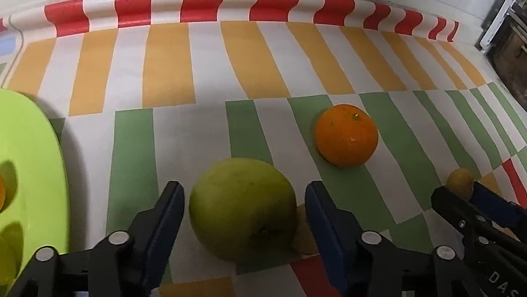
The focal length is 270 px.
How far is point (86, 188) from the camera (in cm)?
13.3
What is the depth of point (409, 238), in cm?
13.9
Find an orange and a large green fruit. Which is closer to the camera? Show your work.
Orange: pixel (345, 132), depth ≈ 15.2 cm
Large green fruit: pixel (241, 203), depth ≈ 9.9 cm
Comparison: 9.9 < 15.2
Closer to the camera: large green fruit
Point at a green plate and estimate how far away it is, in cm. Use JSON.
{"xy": [28, 169], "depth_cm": 11.9}
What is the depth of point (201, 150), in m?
0.16
